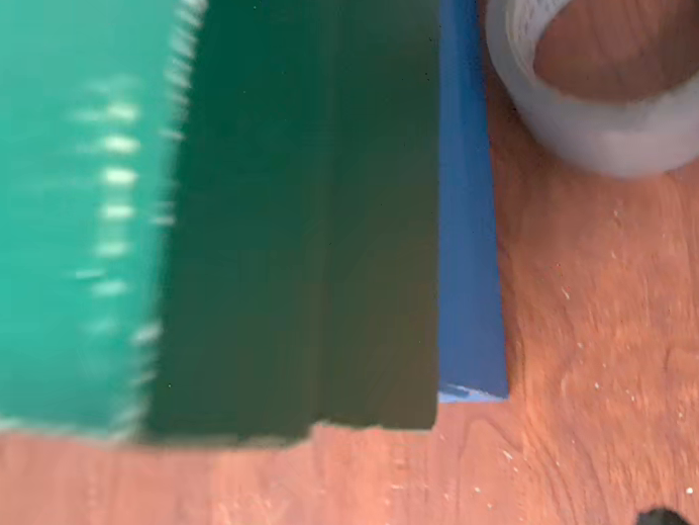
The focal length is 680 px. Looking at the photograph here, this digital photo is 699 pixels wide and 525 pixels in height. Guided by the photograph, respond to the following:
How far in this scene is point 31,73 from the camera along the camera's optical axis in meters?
0.09

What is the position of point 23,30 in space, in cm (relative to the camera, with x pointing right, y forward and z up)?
(-4.8, 9.5, 3.2)

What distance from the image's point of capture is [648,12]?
11.49 inches

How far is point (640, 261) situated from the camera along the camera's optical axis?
276 millimetres

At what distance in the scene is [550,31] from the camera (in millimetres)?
308

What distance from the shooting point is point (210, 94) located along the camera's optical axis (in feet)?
0.28

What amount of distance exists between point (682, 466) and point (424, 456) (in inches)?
3.72

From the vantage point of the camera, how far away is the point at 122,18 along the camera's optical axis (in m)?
0.09

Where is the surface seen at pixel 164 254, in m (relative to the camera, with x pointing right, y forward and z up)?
(-0.022, 0.079, 0.001)

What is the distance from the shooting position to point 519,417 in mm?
284

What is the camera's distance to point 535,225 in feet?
0.97

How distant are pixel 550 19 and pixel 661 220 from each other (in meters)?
0.10

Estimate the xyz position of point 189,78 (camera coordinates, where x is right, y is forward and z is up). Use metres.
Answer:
(-0.020, 0.082, 0.022)

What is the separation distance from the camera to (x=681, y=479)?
0.849 ft
